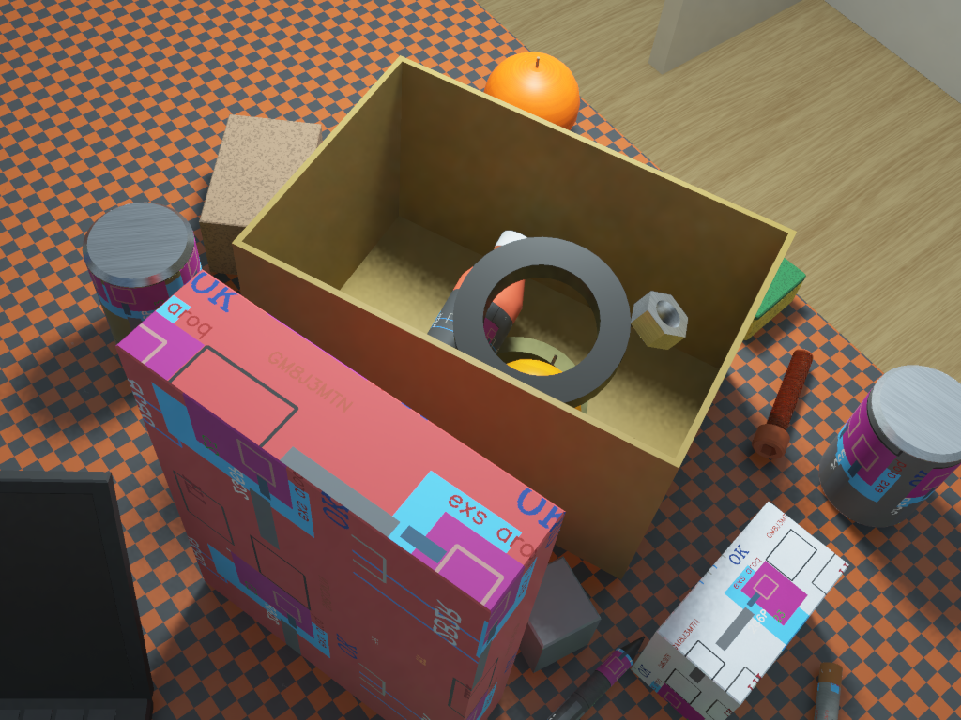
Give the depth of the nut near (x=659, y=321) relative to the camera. 67.7cm
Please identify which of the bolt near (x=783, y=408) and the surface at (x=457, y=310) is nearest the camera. the surface at (x=457, y=310)
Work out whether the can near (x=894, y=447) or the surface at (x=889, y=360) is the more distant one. the surface at (x=889, y=360)
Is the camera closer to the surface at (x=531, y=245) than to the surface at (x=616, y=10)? yes
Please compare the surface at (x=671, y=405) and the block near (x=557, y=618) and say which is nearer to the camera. the block near (x=557, y=618)
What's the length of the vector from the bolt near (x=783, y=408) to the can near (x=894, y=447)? 11.9cm
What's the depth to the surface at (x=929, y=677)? 71.6cm
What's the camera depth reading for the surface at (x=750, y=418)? 81.5cm
